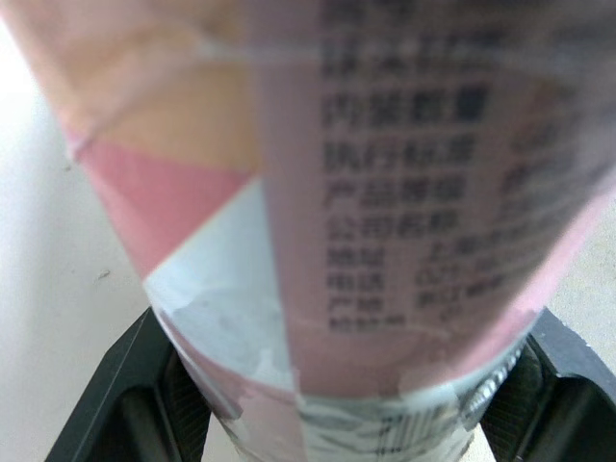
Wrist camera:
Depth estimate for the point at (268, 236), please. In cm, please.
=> 4.5 cm
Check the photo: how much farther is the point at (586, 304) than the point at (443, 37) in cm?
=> 6.8 cm
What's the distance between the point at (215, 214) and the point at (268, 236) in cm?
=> 0.7 cm
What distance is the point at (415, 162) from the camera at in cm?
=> 4.1 cm
